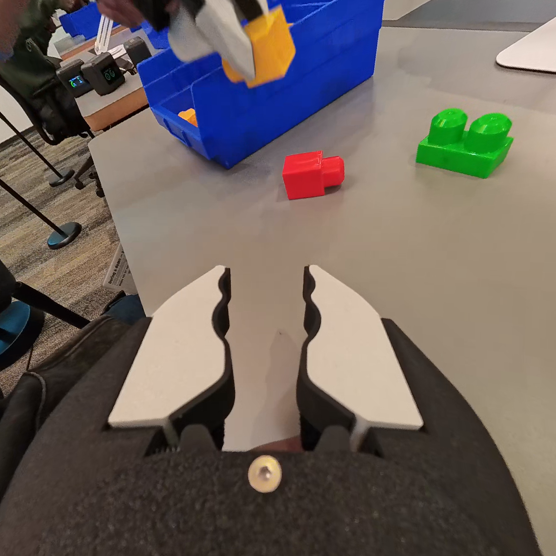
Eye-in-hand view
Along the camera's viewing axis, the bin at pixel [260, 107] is 0.333m out.
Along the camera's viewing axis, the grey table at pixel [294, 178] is 0.268m out.
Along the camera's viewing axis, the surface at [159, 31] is 0.209m out.
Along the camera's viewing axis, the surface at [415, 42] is 0.443m out.
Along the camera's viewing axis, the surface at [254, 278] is 0.239m out.
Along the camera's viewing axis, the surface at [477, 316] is 0.174m out.
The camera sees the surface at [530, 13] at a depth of 0.399m.
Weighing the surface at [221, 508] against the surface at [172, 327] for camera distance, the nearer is the surface at [221, 508].
